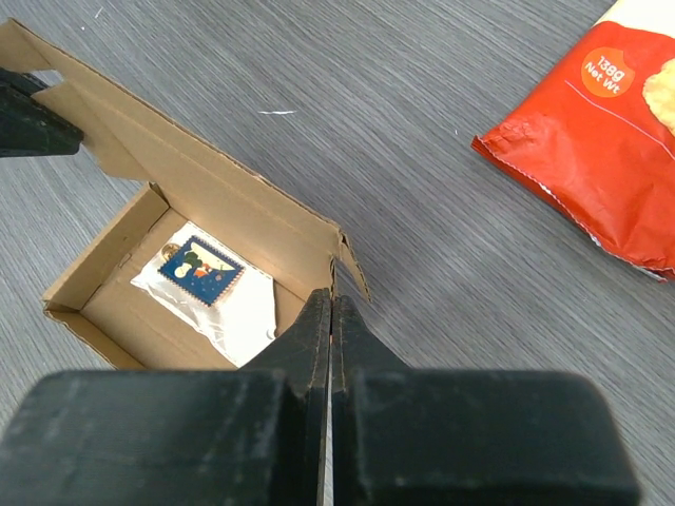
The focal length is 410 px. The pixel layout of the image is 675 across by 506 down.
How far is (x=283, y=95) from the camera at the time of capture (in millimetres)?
267

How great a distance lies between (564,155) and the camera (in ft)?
0.661

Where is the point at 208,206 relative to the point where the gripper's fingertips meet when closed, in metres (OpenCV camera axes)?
(-0.057, -0.039, 0.038)

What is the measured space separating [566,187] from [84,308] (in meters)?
0.268

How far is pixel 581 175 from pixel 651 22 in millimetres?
87

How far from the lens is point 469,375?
35mm

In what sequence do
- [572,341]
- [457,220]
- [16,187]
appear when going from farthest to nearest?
[16,187], [457,220], [572,341]

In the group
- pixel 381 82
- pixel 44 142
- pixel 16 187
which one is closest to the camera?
pixel 44 142

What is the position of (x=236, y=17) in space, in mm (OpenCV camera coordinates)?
(-73, -167, 290)

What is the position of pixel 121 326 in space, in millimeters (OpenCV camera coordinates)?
(-123, 42, 232)

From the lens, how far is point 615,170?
19.7 cm

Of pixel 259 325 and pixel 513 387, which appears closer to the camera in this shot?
pixel 513 387

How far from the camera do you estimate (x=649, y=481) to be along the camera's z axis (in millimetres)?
181

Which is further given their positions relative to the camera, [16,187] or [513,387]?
[16,187]

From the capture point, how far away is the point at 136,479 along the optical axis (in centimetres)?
2.9

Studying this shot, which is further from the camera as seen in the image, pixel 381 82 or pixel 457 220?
pixel 381 82

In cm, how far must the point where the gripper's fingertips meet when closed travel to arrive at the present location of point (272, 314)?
8.3

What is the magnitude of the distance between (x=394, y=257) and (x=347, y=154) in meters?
0.070

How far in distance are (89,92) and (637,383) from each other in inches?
10.38

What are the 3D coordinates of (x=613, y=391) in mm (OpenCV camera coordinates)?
(129, 65, 192)

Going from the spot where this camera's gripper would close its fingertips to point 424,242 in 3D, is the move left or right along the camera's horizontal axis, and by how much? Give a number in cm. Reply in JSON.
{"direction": "right", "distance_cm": 4.9}

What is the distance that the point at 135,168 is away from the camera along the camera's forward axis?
8.17 inches

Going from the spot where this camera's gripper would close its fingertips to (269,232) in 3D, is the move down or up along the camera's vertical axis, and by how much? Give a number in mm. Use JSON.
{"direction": "up", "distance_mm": 26}

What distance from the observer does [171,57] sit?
0.965ft

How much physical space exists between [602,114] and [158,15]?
0.306 m

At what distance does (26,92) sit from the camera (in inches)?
6.30

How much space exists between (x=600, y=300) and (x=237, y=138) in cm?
22.7
